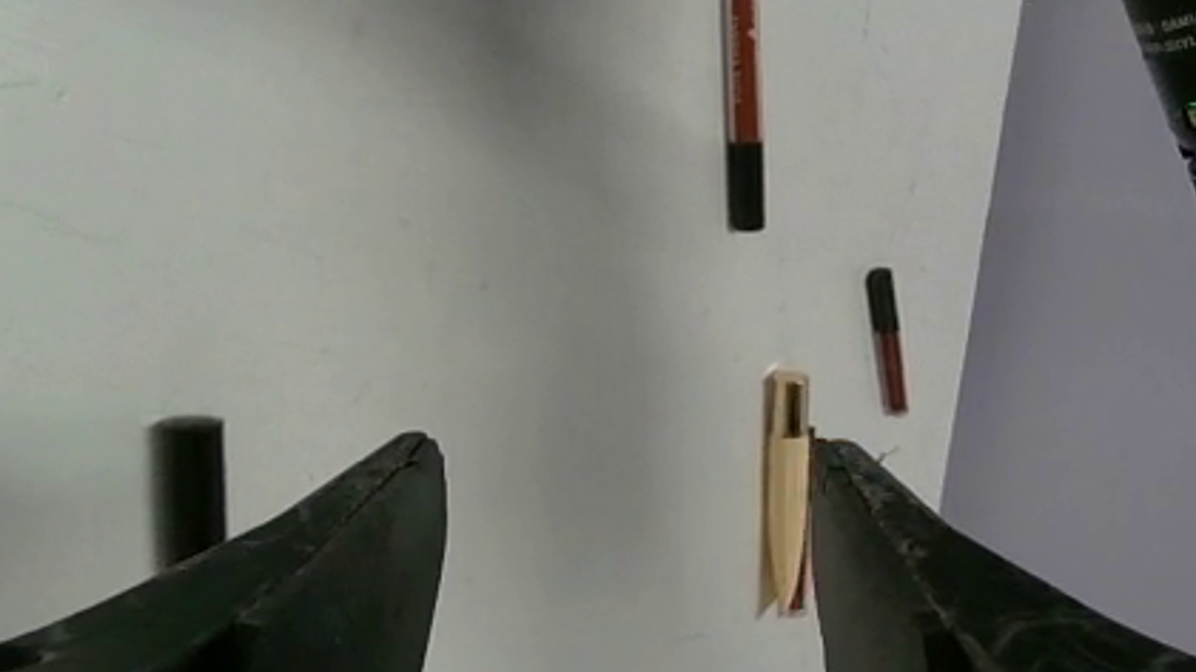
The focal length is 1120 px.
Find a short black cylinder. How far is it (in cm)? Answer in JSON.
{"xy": [189, 482], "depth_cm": 26.0}
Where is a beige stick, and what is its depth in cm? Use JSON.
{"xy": [784, 488], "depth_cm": 54.5}
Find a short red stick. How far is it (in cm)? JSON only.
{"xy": [884, 343], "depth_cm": 65.3}
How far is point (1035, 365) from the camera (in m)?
0.843
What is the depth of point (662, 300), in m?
0.443
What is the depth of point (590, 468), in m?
0.416
